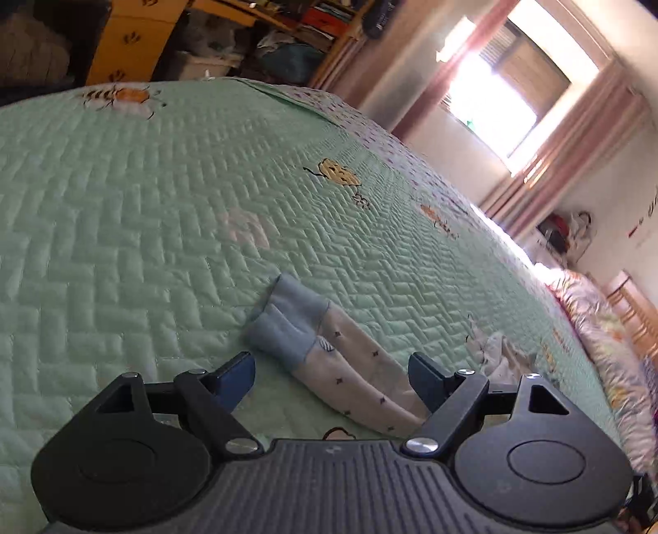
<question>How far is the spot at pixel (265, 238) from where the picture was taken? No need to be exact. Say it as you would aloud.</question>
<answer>two hundred fifty-four millimetres</answer>
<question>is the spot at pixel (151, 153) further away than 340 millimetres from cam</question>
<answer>no</answer>
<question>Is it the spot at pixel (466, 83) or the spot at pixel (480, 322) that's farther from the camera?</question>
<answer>the spot at pixel (466, 83)</answer>
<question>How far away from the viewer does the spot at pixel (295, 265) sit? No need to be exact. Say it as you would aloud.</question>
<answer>two hundred fifty-four millimetres</answer>
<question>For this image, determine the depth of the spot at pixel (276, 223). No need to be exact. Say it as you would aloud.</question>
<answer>two hundred seventy-nine millimetres</answer>
